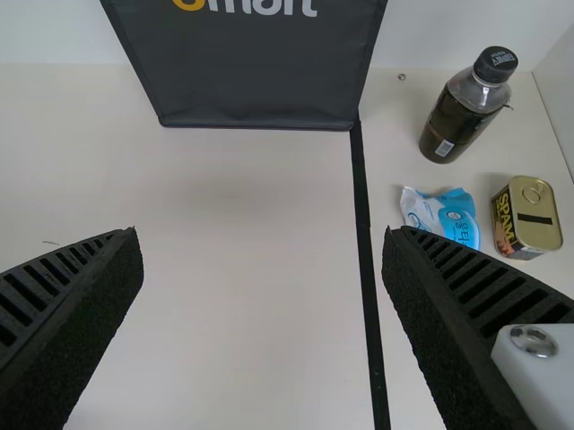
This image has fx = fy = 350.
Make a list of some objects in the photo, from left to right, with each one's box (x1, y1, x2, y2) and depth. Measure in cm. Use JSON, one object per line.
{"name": "blue white plastic packet", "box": [400, 187, 480, 250], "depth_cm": 41.4}
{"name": "dark plastic bottle", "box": [419, 47, 518, 164], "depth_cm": 40.6}
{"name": "spam can", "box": [491, 176, 563, 260], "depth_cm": 43.1}

